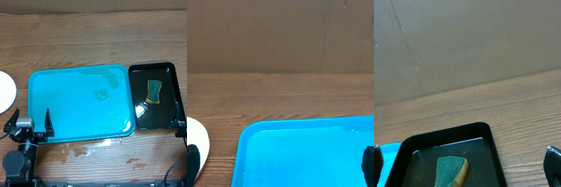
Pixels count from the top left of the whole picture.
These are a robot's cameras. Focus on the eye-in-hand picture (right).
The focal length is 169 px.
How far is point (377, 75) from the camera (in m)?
0.609
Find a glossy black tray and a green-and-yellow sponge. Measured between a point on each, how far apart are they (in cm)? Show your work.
Glossy black tray: at (448, 134), depth ≈ 36.2 cm
Green-and-yellow sponge: at (451, 170), depth ≈ 27.7 cm
Gap across the image ≈ 4.0 cm
Depth gap = 36.2 − 27.7 = 8.5 cm
Total distance = √(gap across the image² + depth gap²) = √(4.0² + 8.5²) = 9.4 cm
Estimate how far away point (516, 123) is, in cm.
39.0
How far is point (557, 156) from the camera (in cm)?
8.2
